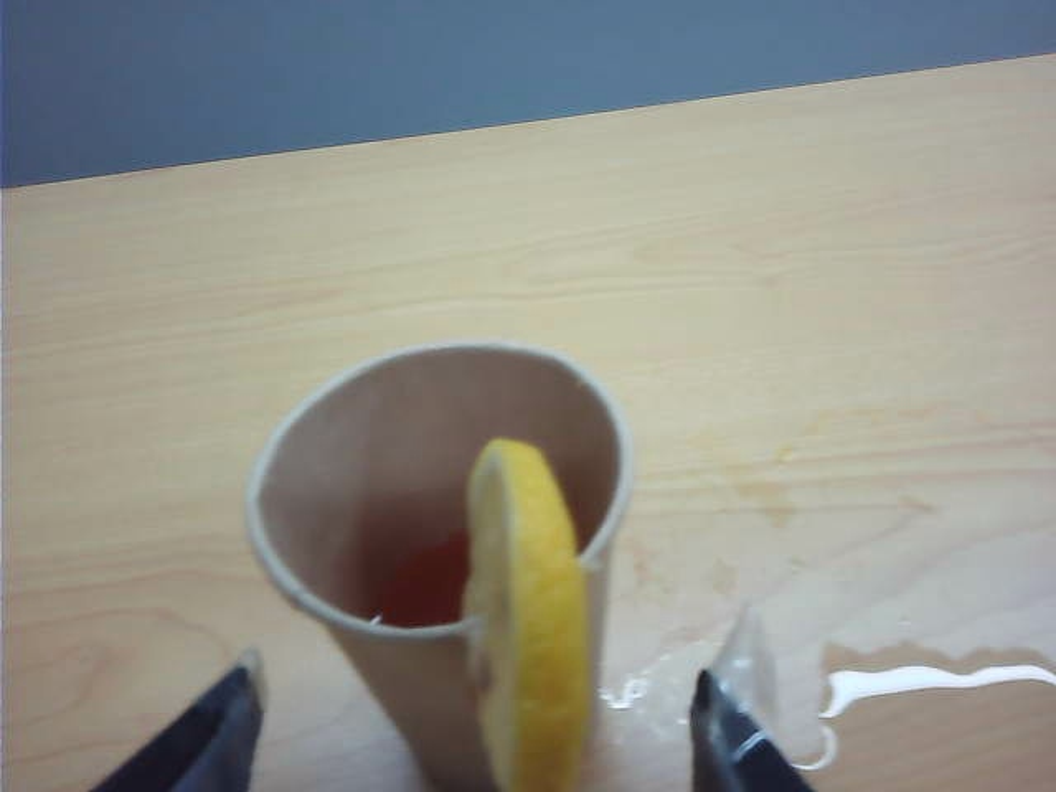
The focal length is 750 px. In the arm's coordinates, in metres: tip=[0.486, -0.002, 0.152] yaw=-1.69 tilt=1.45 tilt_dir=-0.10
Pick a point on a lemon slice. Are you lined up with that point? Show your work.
Lemon slice: pixel (528, 619)
Spot straight below the gripper: (469, 701)
Offset right in the picture ~ 0.010 m
Offset up in the picture ~ 0.000 m
Picture right, in the arm's axes = (cos(yaw), sin(yaw)) = (cos(-1.69), sin(-1.69)) = (-0.119, -0.993)
Picture up, in the arm's axes = (-sin(yaw), cos(yaw)) = (0.993, -0.119)
Move = offset right * picture right + offset up * picture up = 0.010 * (-0.119, -0.993) + 0.000 * (0.993, -0.119) = (-0.001, -0.010) m
Target = tip + move = (0.486, -0.002) + (-0.001, -0.010) = (0.485, -0.012) m
Distance to move = sqrt((-0.001)**2 + (-0.010)**2) = 0.010 m
Lined up (within 0.02 m)? 0.010 < 0.02, so yes
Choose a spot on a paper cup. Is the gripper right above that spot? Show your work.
Paper cup: pixel (355, 497)
Spot straight below the gripper: (469, 701)
Offset right in the picture ~ -0.038 m
Offset up in the picture ~ 0.071 m
Picture right, in the arm's axes = (cos(yaw), sin(yaw)) = (cos(-1.69), sin(-1.69)) = (-0.119, -0.993)
Picture up, in the arm's axes = (-sin(yaw), cos(yaw)) = (0.993, -0.119)
Move = offset right * picture right + offset up * picture up = -0.038 * (-0.119, -0.993) + 0.071 * (0.993, -0.119) = (0.075, 0.029) m
Target = tip + move = (0.486, -0.002) + (0.075, 0.029) = (0.561, 0.027) m
Distance to move = sqrt(0.075**2 + 0.029**2) = 0.080 m
Lined up (within 0.02 m)? 0.080 >= 0.02, so no
